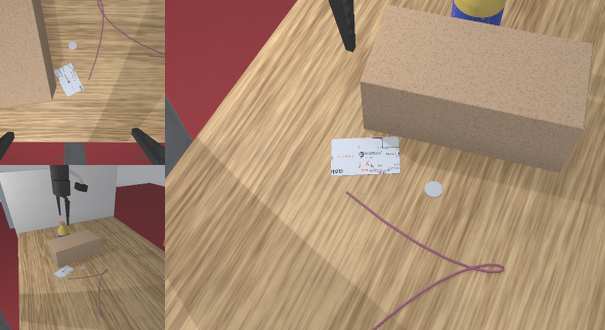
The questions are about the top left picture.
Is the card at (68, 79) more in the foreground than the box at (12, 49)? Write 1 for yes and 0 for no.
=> 0
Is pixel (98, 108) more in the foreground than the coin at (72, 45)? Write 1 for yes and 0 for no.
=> 0
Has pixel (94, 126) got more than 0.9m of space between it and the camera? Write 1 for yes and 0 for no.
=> 0
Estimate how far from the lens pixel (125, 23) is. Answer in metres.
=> around 0.355m
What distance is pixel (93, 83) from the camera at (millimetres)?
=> around 394mm
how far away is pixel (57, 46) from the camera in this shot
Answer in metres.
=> around 0.355m
